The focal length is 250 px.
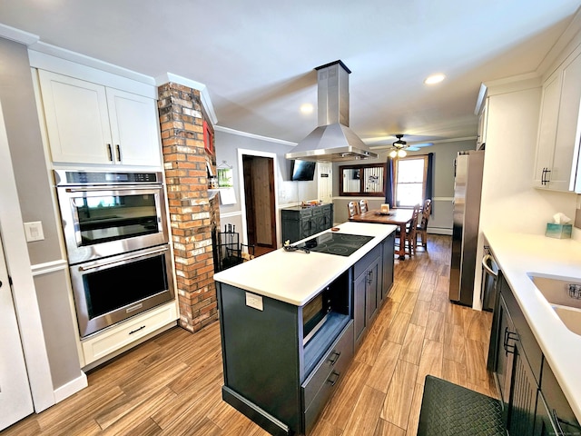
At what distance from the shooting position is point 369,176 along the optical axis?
719 cm

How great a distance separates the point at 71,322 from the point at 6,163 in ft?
3.80

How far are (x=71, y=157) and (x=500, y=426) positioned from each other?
333 cm

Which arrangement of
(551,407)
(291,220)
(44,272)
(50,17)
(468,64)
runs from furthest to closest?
(291,220) → (468,64) → (44,272) → (50,17) → (551,407)

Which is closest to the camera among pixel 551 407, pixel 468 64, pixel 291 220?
pixel 551 407

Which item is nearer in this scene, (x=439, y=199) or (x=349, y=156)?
(x=349, y=156)

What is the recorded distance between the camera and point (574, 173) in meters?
1.54

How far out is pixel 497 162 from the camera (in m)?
2.55

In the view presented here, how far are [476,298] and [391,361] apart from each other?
155 cm

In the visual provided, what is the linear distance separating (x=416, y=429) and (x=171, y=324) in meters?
2.27

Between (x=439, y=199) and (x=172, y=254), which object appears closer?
(x=172, y=254)

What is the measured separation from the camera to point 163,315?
2424mm

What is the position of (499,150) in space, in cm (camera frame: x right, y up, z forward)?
(215, 70, 253)

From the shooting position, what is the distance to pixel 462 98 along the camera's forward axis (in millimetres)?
2969

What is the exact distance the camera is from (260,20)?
150 centimetres

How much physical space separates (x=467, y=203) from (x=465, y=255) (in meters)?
0.61

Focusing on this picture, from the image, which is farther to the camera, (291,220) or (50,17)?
(291,220)

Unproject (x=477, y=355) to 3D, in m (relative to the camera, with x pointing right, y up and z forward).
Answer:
(1.60, -1.17, 2.10)

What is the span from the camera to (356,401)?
1.69 m

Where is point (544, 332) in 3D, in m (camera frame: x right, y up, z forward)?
(0.97, -0.44, 0.94)

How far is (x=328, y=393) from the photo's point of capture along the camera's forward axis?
162 centimetres

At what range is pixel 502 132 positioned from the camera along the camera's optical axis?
8.17 ft

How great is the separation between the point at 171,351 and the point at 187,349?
139mm
